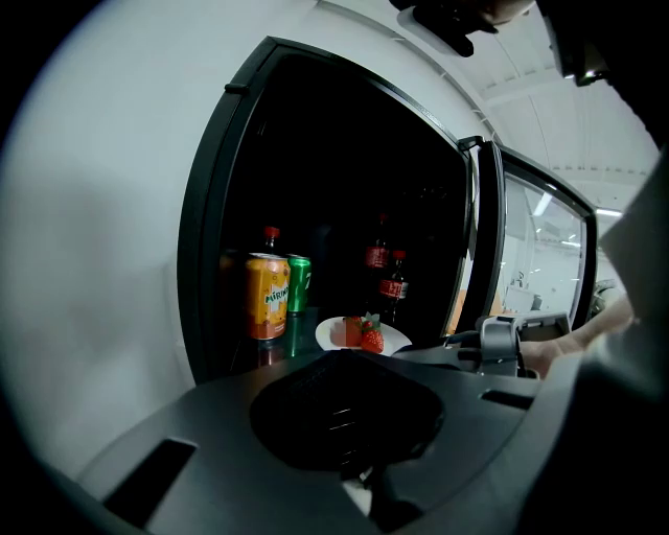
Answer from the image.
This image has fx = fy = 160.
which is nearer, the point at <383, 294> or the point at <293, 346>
point at <293, 346>
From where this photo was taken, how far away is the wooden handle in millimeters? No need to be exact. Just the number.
Not in the image.
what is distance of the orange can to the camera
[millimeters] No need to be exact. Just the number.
185
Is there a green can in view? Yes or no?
Yes.
